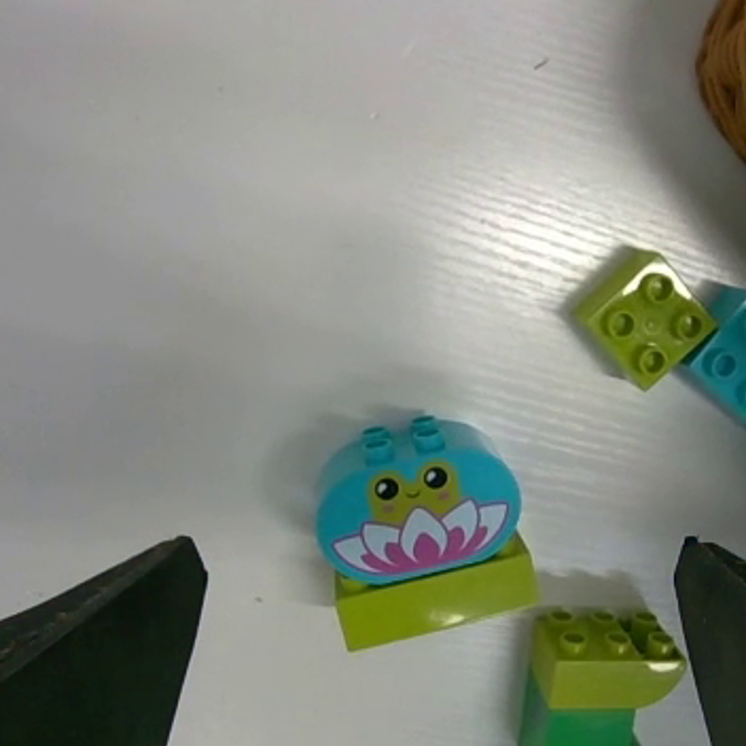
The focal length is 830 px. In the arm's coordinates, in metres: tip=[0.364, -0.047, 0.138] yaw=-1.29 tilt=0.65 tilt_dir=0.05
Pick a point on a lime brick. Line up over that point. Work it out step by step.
Lime brick: pixel (596, 660)
Spot straight below the gripper: (384, 420)
Gap right in the picture ≈ 0.067 m
Gap up in the picture ≈ -0.082 m
Picture right, in the arm's axes = (cos(yaw), sin(yaw)) = (cos(-1.29), sin(-1.29)) = (0.277, -0.961)
Picture up, in the arm's axes = (-sin(yaw), cos(yaw)) = (0.961, 0.277)
Move = gap right × picture right + gap up × picture up = 0.067 × (0.277, -0.961) + (-0.082) × (0.961, 0.277) = (-0.060, -0.087) m
Goal = tip + move = (0.364, -0.047) + (-0.060, -0.087) = (0.304, -0.134) m
Length of the move = √((-0.060)² + (-0.087)²) = 0.106 m
Already lined up (within 0.02 m)? 0.106 ≥ 0.02, so no
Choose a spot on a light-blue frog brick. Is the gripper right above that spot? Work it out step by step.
Light-blue frog brick: pixel (420, 501)
Spot straight below the gripper: (384, 420)
Gap right in the picture ≈ 0.008 m
Gap up in the picture ≈ -0.021 m
Picture right, in the arm's axes = (cos(yaw), sin(yaw)) = (cos(-1.29), sin(-1.29)) = (0.277, -0.961)
Picture up, in the arm's axes = (-sin(yaw), cos(yaw)) = (0.961, 0.277)
Move = gap right × picture right + gap up × picture up = 0.008 × (0.277, -0.961) + (-0.021) × (0.961, 0.277) = (-0.018, -0.014) m
Goal = tip + move = (0.364, -0.047) + (-0.018, -0.014) = (0.346, -0.061) m
Length of the move = √((-0.018)² + (-0.014)²) = 0.023 m
Lined up (within 0.02 m)? 0.023 ≥ 0.02, so no
